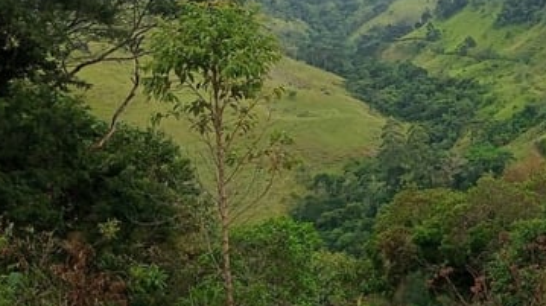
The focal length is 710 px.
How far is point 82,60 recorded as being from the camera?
52.1ft

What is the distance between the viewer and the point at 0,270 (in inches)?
274

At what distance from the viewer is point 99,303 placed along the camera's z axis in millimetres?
5371

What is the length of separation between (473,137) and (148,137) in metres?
61.2

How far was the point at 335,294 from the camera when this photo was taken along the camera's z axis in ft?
34.7

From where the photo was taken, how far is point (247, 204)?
22.2 feet

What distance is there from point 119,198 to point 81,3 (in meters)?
3.64

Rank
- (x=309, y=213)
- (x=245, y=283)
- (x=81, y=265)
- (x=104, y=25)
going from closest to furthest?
1. (x=81, y=265)
2. (x=245, y=283)
3. (x=104, y=25)
4. (x=309, y=213)

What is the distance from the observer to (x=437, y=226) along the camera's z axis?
23.1 m

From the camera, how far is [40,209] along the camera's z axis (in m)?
11.6

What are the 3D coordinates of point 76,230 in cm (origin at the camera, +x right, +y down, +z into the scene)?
(-308, 125, 1231)

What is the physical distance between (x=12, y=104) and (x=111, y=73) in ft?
175

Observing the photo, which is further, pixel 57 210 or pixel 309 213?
pixel 309 213

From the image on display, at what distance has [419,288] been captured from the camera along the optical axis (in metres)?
22.3

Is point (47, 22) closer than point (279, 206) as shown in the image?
Yes

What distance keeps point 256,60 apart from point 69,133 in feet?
26.5

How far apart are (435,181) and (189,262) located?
38.0 metres

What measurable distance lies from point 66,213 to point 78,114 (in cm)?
184

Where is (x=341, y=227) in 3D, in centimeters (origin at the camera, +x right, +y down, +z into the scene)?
(462, 497, 4715)

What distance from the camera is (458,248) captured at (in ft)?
70.5

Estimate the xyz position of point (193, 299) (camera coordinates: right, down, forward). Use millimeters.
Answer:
(-814, 1581, 7991)

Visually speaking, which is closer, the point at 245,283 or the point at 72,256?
the point at 72,256

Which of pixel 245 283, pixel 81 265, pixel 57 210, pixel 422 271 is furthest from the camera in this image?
pixel 422 271
